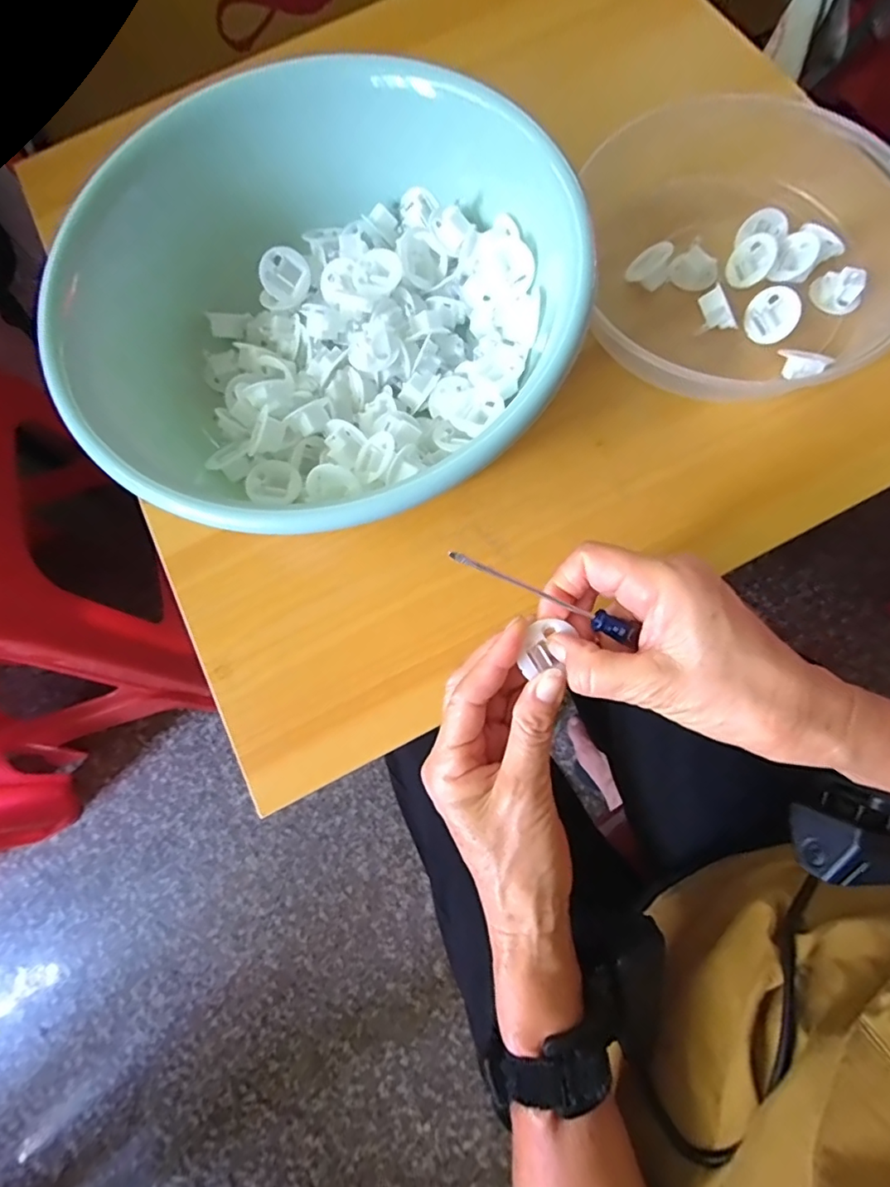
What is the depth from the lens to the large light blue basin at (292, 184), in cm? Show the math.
Edge pixels: (39, 292), (591, 292)
True size across the view ≈ 34.2 cm
Size in pixels = 591 − 39 = 552 px
Focal length ≈ 530 px
Depth = focal length × true size / size in pixels = 530 × 34.2 / 552 = 32.8 cm
